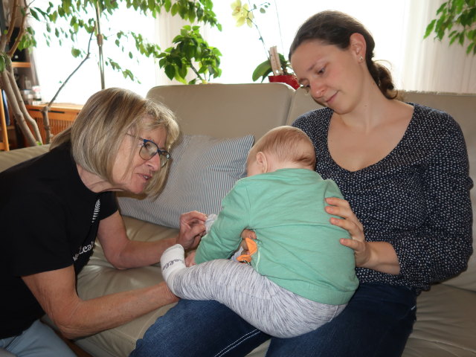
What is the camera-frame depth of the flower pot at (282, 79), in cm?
193.2
